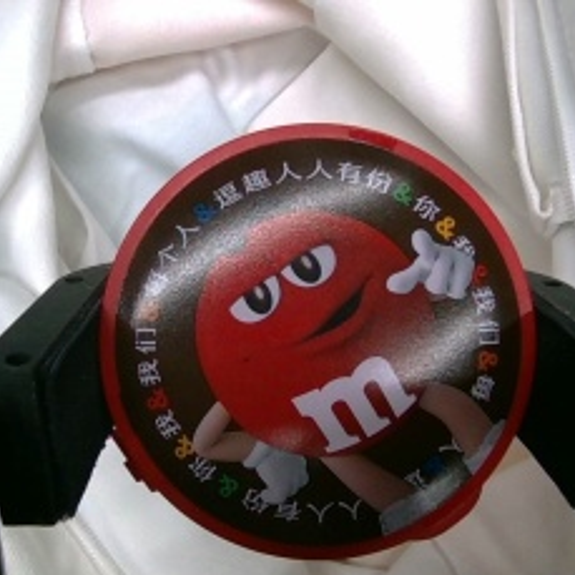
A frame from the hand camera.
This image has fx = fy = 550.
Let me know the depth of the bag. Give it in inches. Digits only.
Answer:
7.2
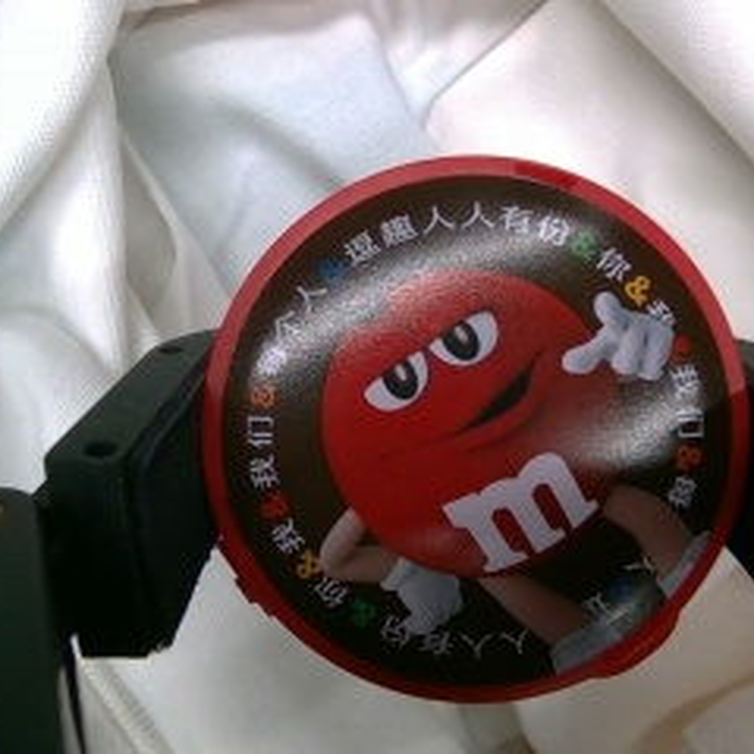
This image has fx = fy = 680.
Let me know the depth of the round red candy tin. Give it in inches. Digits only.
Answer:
3.1
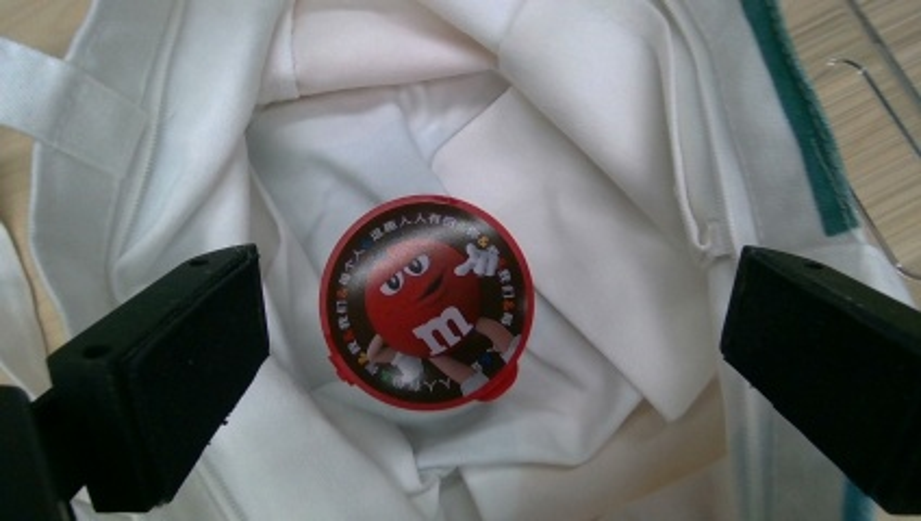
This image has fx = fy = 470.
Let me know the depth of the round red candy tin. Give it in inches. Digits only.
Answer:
5.4
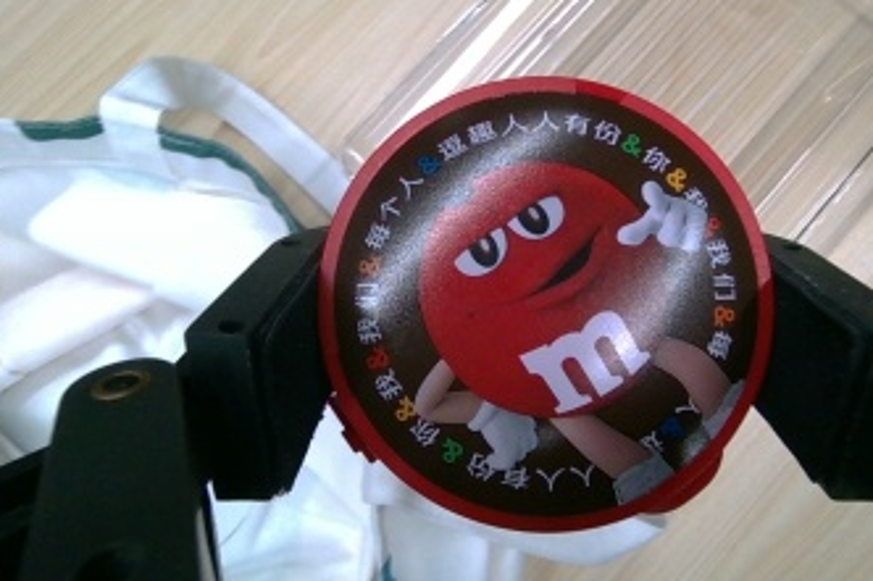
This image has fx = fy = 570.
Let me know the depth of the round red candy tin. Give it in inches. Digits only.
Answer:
3.3
